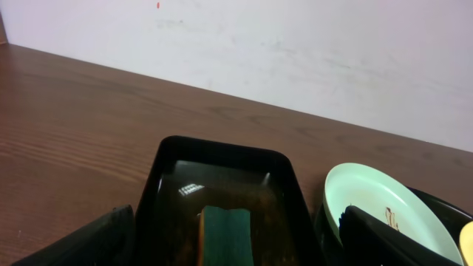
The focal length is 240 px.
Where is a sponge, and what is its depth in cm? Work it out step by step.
Pixel: (225, 236)
Opposite edges: (202, 235), (250, 235)
Size in the image = 250 - 202 = 48 px
Physical size ~ 4.9 cm
Distance from the camera = focal length * physical size / size in the image = 240 * 4.9 / 48 = 24.5 cm
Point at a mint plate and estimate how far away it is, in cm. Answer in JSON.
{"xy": [377, 203], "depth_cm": 35.0}
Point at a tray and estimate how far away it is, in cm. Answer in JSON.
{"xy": [443, 203], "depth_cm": 39.0}
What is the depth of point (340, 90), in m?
0.59
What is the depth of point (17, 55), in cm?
52.7
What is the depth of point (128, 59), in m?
0.57
